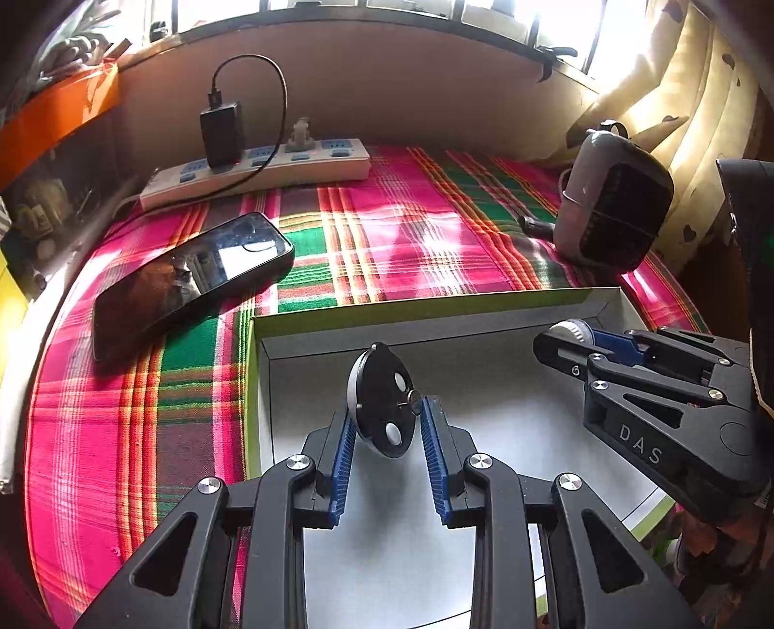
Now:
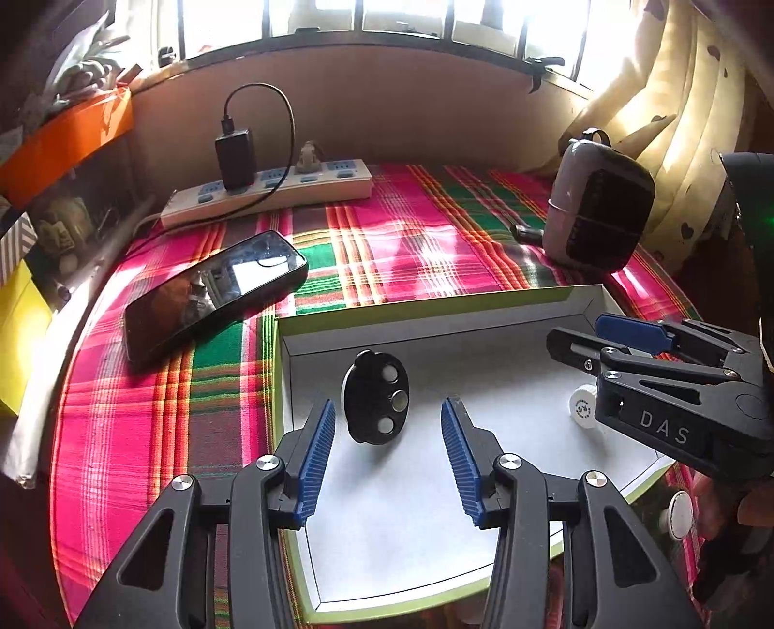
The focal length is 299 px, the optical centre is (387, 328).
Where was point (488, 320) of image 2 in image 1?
[500, 322]
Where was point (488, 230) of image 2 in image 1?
[495, 220]
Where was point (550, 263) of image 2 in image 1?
[561, 259]
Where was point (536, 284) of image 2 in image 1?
[547, 283]
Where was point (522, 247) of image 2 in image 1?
[531, 241]
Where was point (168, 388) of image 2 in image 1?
[135, 393]
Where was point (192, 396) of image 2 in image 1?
[160, 403]
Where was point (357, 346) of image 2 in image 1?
[349, 350]
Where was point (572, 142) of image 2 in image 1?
[590, 132]
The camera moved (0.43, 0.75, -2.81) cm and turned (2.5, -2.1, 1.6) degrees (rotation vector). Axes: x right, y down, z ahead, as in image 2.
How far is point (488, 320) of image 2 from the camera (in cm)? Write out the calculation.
Match in image 1: (500, 322)
Lens distortion: small
Without the rotation = (500, 322) rotated by (-2.5, 2.1, -1.6) degrees = (513, 332)
Shift in x = 513 − 488 = 25 px
Pixels from centre = 513 − 387 = 126 px
Depth = (focal length × move right − pixels from centre × move ahead) / shift = (299 × 0.43 − 126 × (-2.81)) / 25 = (128.57 − (-354.06)) / 25 = 482.63 / 25 = 19.3 cm
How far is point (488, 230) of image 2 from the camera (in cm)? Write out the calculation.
Match in image 1: (495, 220)
Lens distortion: too large to triangulate
Depth by eye ≈ 29.7 cm
